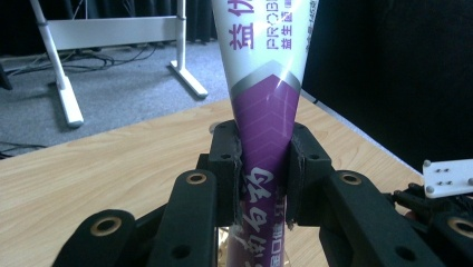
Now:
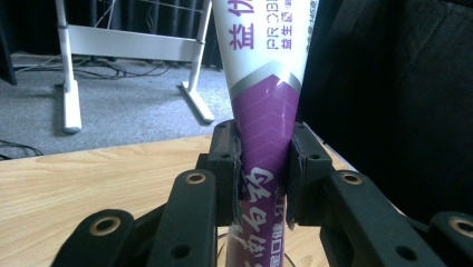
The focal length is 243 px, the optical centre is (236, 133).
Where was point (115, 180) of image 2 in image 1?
[132, 152]
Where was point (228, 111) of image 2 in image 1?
[220, 84]
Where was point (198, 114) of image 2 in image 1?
[191, 90]
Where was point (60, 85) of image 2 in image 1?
[53, 83]
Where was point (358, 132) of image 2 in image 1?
[346, 85]
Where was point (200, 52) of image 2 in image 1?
[183, 29]
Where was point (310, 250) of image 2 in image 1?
hidden
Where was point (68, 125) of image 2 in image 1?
[71, 120]
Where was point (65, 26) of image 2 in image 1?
[44, 22]
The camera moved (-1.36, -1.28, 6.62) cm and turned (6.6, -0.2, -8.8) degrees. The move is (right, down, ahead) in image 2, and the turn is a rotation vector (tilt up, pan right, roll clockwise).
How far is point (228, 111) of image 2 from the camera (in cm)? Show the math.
Same point in image 1: (220, 84)
Lens distortion: small
Corrected for the turn = (220, 84) rotated by (-6.6, 0.2, 8.8) degrees = (227, 111)
Shift in x = 227 - 228 = -1 px, too small to triangulate
Depth by eye ≈ 177.3 cm
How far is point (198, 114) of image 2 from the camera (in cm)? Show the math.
Same point in image 1: (191, 90)
Lens distortion: small
Corrected for the turn = (191, 90) rotated by (-6.6, 0.2, 8.8) degrees = (197, 112)
Shift in y = 112 - 114 = -2 px, too small to triangulate
Depth by eye ≈ 164.2 cm
